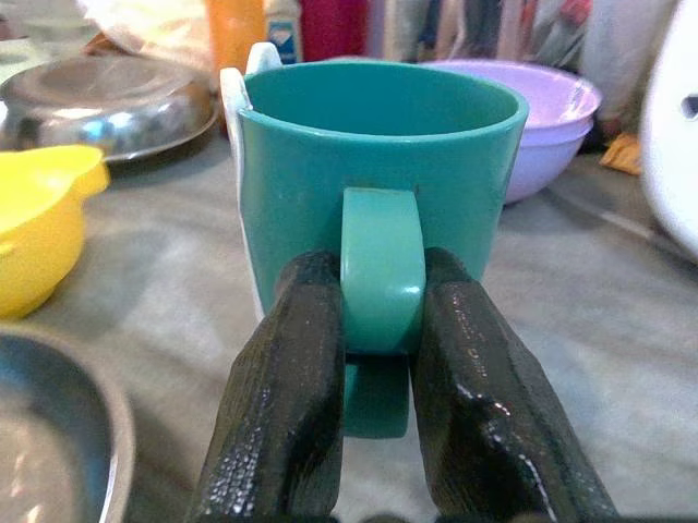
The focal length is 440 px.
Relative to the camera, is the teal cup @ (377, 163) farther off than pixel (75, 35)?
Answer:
no
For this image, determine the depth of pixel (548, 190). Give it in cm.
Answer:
34.8 centimeters
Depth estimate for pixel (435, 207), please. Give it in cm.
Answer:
10.4 centimeters
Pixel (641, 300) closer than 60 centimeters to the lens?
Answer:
yes
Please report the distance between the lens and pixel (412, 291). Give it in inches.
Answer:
2.9 inches
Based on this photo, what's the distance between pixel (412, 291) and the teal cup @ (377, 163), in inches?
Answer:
1.3 inches
